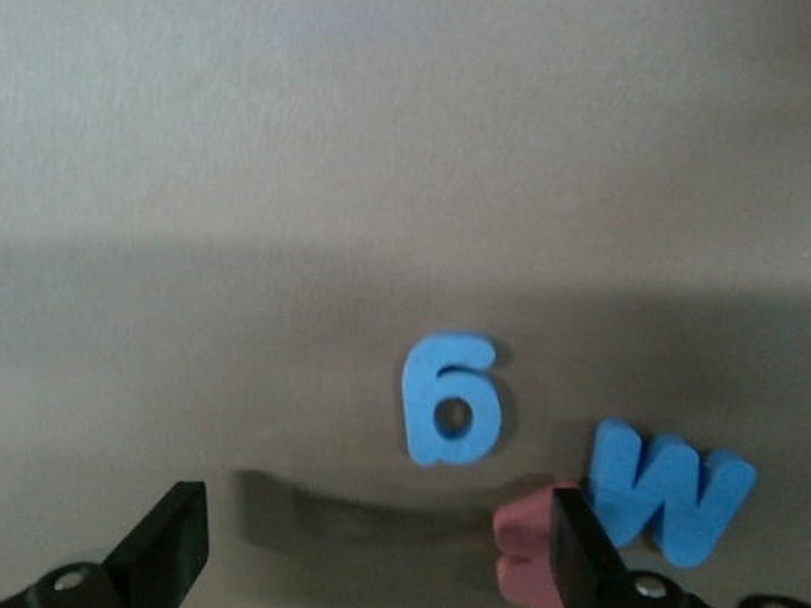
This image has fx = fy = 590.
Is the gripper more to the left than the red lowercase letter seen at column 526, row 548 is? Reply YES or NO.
YES

